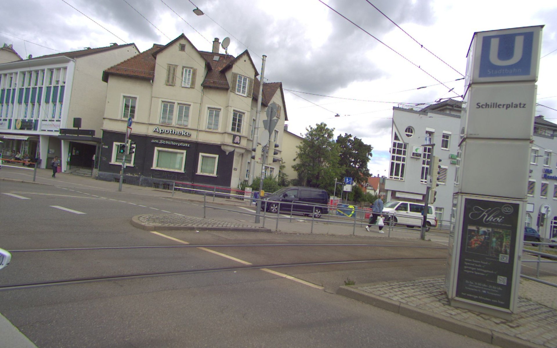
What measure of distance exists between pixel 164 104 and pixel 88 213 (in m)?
19.7

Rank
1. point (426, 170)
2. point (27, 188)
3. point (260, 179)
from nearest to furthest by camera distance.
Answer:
point (27, 188) < point (260, 179) < point (426, 170)

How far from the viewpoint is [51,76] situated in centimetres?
2797

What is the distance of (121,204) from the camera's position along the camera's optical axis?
35.8ft

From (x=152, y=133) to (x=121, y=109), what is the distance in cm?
327

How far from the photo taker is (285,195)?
58.4ft

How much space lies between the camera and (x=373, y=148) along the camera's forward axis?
51424 mm

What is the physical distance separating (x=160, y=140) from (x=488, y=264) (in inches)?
959

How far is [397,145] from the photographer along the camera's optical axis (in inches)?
1061

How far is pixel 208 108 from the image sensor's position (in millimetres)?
24534

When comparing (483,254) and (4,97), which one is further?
(4,97)

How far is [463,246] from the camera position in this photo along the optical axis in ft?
13.0

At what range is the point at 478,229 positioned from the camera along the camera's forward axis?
3888 mm

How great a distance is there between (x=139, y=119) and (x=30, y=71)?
51.1 ft

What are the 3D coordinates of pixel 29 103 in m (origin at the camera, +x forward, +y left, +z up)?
(28.72, 25.08, 7.51)

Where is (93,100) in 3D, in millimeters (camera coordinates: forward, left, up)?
(28239, 18389, 7682)

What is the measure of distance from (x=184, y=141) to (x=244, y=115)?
5.51m

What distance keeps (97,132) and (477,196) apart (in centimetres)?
3307

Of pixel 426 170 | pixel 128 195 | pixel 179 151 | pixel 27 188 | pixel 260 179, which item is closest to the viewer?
pixel 27 188

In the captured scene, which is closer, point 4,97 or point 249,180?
point 249,180

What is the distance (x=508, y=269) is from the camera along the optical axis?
3.68 metres

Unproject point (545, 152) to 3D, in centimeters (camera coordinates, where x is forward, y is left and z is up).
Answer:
(3048, -2830, 297)

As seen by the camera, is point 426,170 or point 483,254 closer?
point 483,254
